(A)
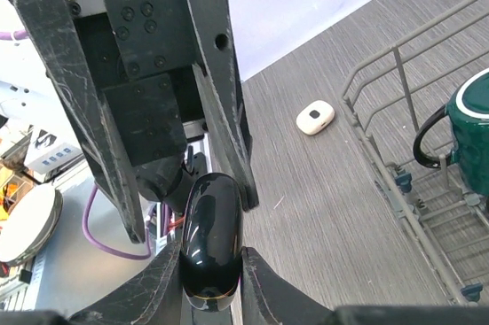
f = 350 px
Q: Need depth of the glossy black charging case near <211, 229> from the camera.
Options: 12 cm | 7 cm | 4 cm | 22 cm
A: 12 cm
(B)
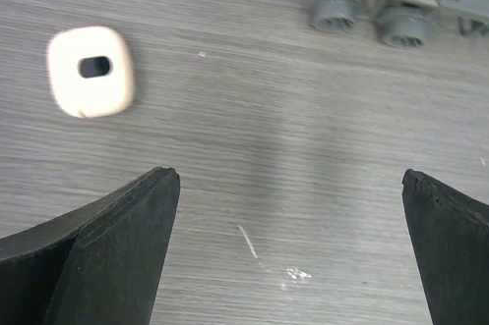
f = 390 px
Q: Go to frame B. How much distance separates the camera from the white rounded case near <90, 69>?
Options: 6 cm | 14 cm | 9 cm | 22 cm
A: 22 cm
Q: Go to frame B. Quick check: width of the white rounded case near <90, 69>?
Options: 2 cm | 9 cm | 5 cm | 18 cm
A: 5 cm
